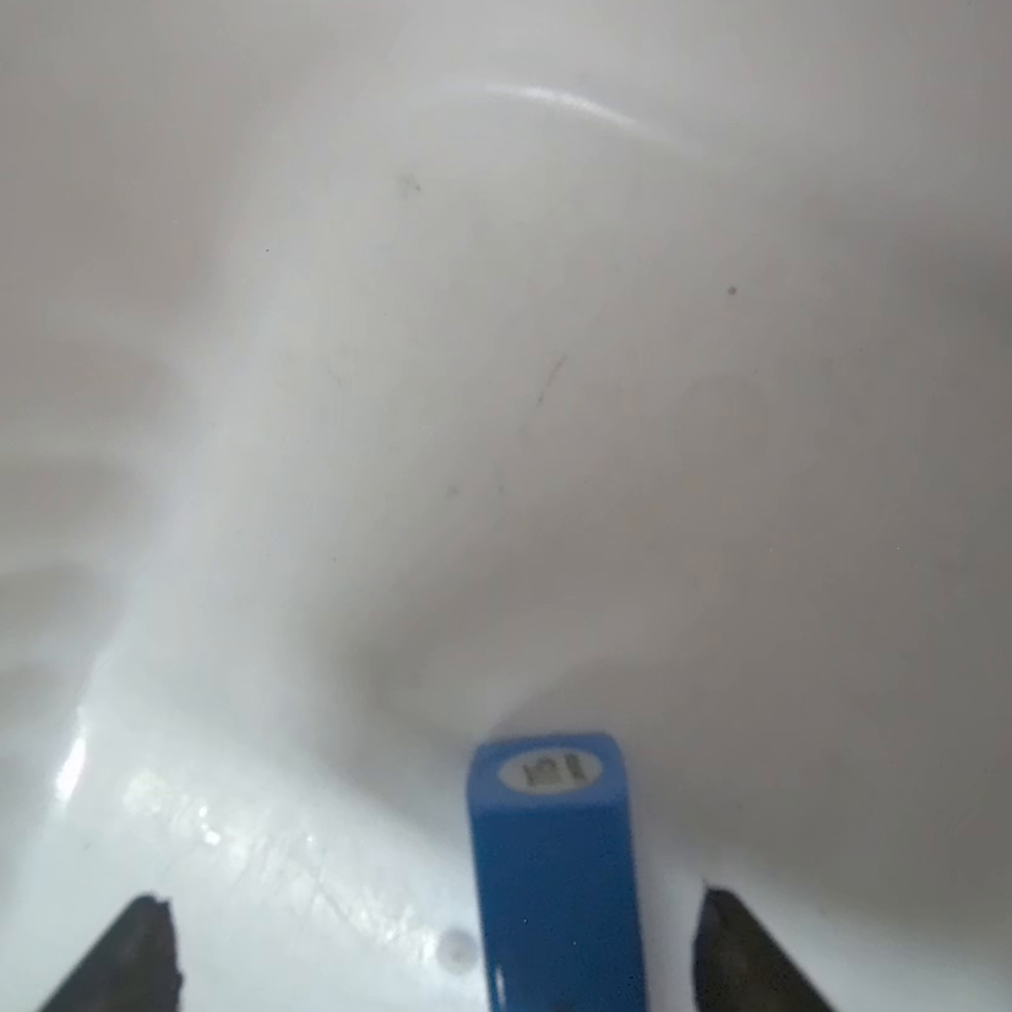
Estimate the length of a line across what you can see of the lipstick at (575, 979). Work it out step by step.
Physical size ≈ 1.8 cm
Endpoints: (488, 989), (646, 972)
Apparent size = √((646 − 488)² + (989 − 972)²) = 159 px
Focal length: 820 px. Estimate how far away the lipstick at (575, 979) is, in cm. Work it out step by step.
Distance = focal length × physical size ÷ apparent size = 820 × 1.8 ÷ 159 = 9.3 cm
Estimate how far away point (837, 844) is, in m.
0.108
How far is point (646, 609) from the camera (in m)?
0.111
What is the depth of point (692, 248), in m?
0.104
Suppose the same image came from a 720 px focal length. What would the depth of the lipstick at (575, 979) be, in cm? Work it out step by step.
Distance = focal length × physical size ÷ apparent size = 720 × 1.8 ÷ 159 = 8.2 cm
